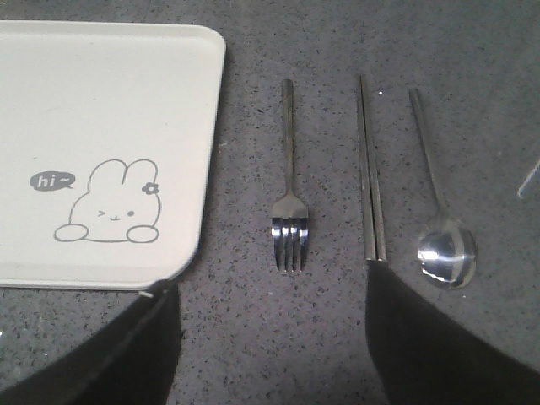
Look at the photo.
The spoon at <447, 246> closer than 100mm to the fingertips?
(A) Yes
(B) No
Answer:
B
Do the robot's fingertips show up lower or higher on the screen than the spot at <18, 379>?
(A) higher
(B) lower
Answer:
A
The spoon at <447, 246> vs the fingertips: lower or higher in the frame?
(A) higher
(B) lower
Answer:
A
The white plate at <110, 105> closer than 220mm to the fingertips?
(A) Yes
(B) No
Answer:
B
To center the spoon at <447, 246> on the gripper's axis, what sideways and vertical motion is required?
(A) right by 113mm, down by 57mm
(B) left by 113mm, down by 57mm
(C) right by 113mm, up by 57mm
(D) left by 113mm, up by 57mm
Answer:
A
